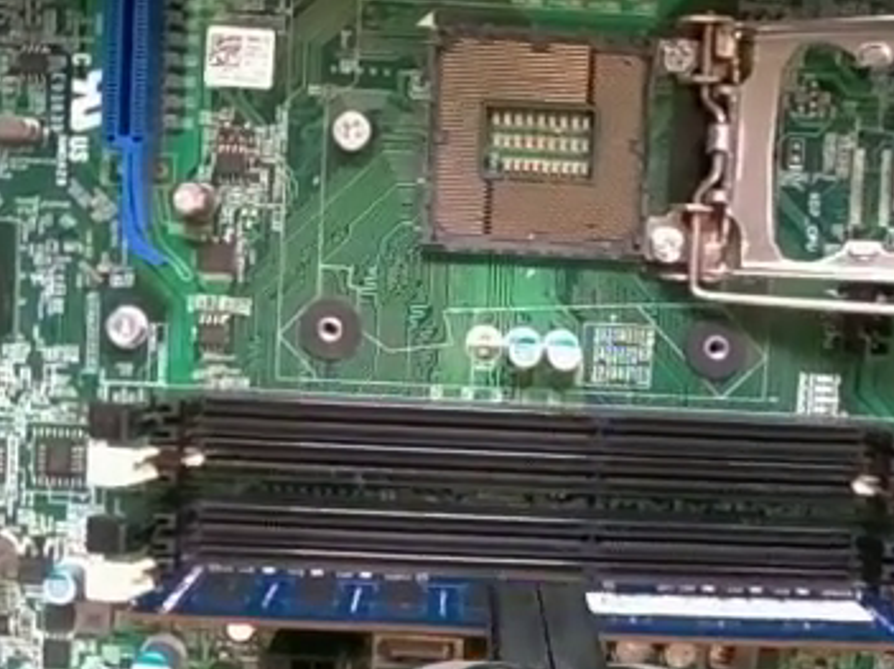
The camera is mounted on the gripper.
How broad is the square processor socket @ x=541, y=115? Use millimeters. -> 40 mm
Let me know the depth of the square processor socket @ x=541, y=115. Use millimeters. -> 193 mm
